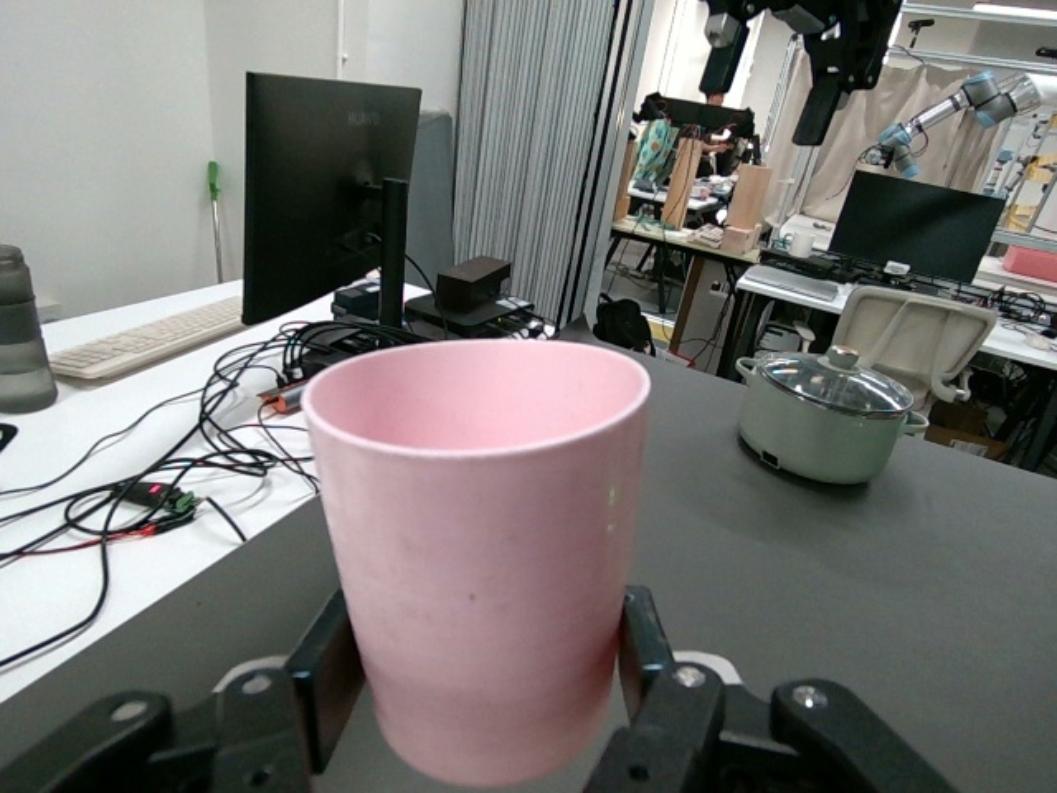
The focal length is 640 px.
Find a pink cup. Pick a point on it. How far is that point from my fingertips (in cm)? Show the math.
Where the fingertips would meet: pixel (493, 645), depth: about 16.4 cm
Pink cup: pixel (479, 463), depth: about 9.6 cm
Ahead = object depth - fingertip depth = 9.6 - 16.4 = -6.8 cm
Right of the fingertips: about 0.2 cm
Down from the fingertips: about -5.3 cm
Distance = sqrt(ahead^2 + right^2 + down^2) = sqrt((-6.8)^2 + 0.2^2 + (-5.3)^2) = 8.6 cm
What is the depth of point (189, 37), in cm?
223.4
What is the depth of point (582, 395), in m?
0.155
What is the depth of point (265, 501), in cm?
76.7
